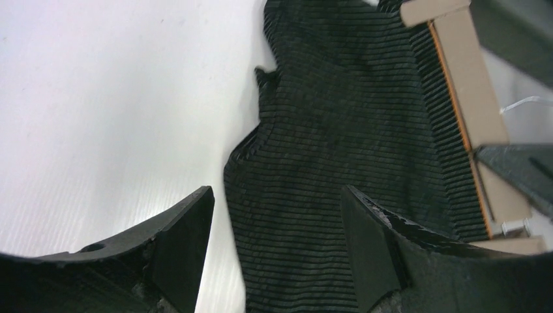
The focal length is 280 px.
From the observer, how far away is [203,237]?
0.423ft

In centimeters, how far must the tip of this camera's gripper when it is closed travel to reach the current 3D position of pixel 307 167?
10.5

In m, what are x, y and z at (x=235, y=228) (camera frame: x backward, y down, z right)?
(-0.232, 0.059, -0.037)

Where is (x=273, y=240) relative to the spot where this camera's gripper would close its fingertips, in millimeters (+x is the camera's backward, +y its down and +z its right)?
(-87, 51, -4)

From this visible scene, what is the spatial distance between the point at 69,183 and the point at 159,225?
17.0 centimetres

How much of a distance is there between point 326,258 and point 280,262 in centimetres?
4.1

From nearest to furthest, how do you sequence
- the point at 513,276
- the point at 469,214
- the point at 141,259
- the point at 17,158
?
1. the point at 513,276
2. the point at 141,259
3. the point at 17,158
4. the point at 469,214

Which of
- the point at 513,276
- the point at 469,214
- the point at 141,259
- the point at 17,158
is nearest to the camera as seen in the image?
the point at 513,276

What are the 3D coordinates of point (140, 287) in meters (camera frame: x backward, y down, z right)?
(-0.071, 0.033, -0.036)

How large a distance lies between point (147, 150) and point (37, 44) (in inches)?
4.82

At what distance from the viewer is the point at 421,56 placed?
0.810 ft

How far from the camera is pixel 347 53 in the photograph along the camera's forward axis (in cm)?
26.7

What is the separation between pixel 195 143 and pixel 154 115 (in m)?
0.04

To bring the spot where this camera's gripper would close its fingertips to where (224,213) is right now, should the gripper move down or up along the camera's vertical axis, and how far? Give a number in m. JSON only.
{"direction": "down", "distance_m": 0.028}

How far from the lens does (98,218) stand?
214 millimetres

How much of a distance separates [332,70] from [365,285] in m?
0.21

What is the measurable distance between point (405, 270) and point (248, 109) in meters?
0.20

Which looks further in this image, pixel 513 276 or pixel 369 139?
pixel 369 139

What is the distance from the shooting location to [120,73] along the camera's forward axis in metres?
0.23

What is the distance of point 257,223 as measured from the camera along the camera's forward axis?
23.6 centimetres

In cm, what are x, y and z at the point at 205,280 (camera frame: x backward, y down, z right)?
(-22.3, 9.7, -6.0)

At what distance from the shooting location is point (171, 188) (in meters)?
0.23

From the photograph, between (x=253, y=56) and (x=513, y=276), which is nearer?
(x=513, y=276)

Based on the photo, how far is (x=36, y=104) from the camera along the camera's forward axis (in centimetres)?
21.8

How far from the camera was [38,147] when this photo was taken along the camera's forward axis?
0.21m

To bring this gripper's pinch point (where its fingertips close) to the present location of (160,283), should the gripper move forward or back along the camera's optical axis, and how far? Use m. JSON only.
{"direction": "back", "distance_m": 0.067}

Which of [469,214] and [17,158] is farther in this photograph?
[469,214]
